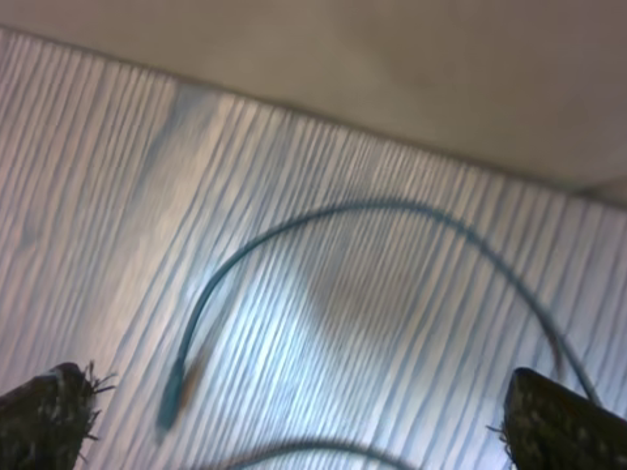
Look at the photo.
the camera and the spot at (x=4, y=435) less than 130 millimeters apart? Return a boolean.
True
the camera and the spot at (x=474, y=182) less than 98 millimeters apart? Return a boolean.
False
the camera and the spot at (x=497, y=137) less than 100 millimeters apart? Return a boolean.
False
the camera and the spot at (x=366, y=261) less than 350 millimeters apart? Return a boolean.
True
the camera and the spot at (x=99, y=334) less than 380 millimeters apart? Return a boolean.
True
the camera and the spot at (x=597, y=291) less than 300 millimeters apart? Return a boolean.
True
